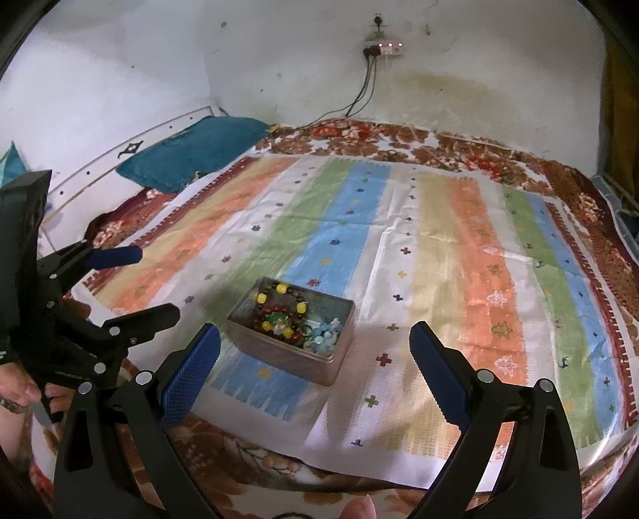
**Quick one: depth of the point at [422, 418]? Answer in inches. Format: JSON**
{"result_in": 8.8}

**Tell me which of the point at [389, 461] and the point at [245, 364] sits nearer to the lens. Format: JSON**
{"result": "point at [389, 461]"}

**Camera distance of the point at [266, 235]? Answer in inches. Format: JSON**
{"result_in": 20.6}

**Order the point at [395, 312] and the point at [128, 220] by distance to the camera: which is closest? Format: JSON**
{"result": "point at [395, 312]"}

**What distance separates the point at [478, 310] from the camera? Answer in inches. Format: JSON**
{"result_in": 13.2}

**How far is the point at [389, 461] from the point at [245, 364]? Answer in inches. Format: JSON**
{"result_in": 8.6}

